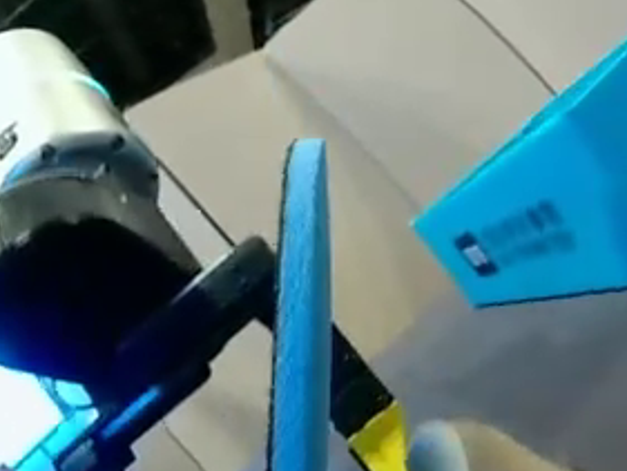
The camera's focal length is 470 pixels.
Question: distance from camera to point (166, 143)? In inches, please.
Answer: approx. 65.0 inches

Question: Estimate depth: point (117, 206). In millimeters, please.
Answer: approx. 143 millimeters

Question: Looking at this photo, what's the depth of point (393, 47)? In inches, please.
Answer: approx. 74.1 inches

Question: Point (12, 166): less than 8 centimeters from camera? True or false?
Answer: false

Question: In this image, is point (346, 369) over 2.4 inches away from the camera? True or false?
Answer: true

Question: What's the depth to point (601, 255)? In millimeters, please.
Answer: approx. 323 millimeters

